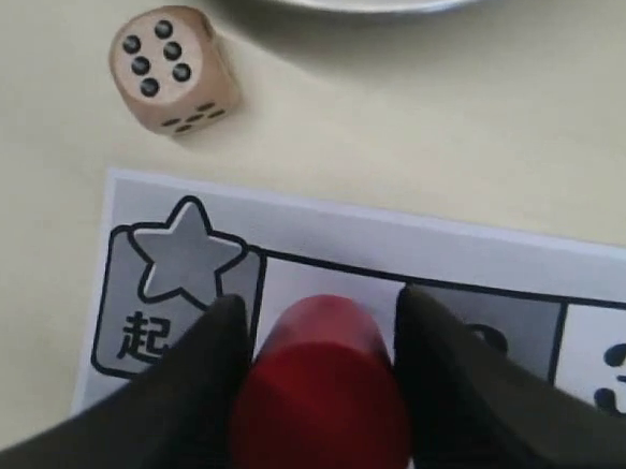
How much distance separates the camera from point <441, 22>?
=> 16.6 cm
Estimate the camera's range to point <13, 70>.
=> 17.7 cm
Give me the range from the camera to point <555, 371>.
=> 16.6 cm
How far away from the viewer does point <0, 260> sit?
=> 18.0 cm
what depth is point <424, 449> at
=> 10.1 cm
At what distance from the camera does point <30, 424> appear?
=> 18.1 cm
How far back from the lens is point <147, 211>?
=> 17.5 cm
